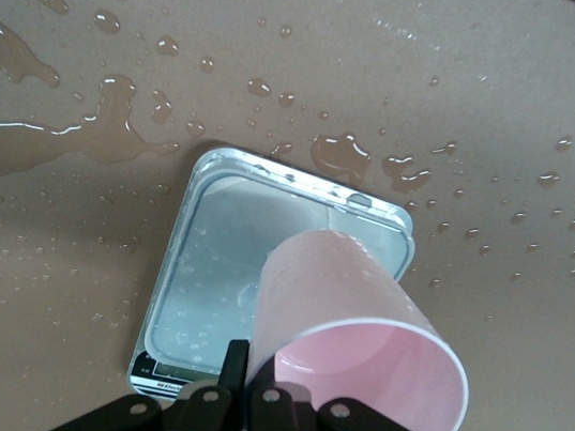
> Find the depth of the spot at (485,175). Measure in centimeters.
~29.1 cm
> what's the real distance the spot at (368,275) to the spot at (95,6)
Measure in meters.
~0.195 m
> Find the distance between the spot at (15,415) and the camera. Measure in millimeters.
~326 mm
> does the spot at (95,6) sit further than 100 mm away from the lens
Yes
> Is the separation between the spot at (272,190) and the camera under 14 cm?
No
